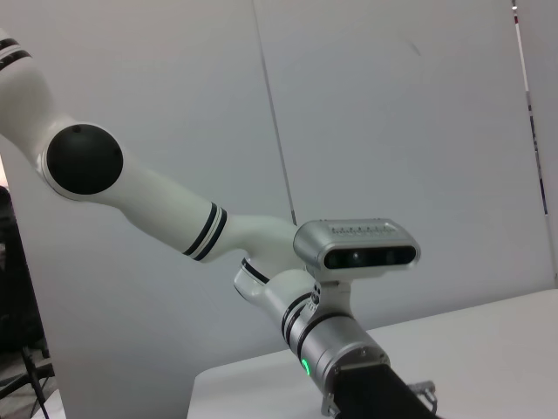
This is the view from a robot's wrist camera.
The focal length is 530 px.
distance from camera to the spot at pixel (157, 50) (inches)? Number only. 33.5
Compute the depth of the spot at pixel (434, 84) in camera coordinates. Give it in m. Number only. 0.903
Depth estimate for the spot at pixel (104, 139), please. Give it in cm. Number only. 49.7
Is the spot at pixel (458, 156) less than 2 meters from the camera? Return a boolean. True
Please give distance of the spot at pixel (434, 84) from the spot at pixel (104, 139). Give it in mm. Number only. 605
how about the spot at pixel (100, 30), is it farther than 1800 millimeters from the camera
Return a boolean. False
